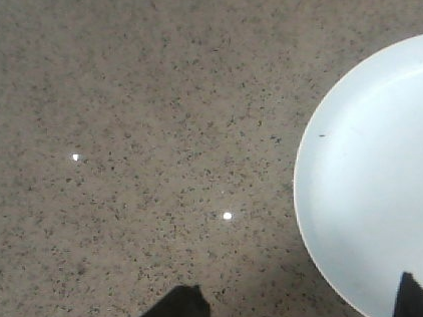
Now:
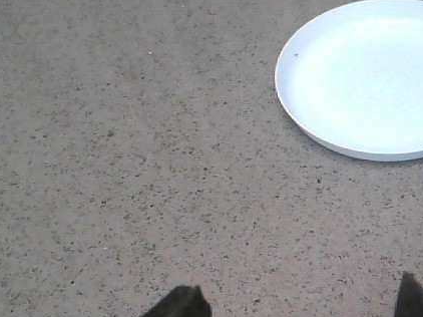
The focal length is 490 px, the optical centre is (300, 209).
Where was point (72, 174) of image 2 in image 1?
out of view
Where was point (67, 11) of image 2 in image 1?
[0, 41]
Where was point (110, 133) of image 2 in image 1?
[79, 271]
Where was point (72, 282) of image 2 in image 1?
out of view
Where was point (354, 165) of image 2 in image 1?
out of view
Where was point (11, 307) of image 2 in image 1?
out of view
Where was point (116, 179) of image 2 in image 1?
out of view
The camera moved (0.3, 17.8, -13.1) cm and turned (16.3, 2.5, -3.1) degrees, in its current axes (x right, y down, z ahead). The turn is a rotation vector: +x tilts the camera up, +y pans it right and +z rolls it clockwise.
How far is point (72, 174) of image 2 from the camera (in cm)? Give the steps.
Match in image 1: out of view, so can't triangulate
Depth by eye ≈ 39.0 cm
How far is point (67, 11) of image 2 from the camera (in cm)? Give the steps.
Match in image 1: (0, 41)
Lens distortion: small
Without the rotation = (0, 41) rotated by (-16.3, -2.5, 3.1) degrees = (-6, 168)
Parallax in y = 168 - 11 = 157 px
Pixels from centre = 168 - 209 = -41 px
Depth = (focal length × move down - pixels from centre × move ahead) / parallax = (490 × 17.8 - (-41) × (-13.1)) / 157 = (8722 - 537.1) / 157 = 8184.9 / 157 = 52.1 cm
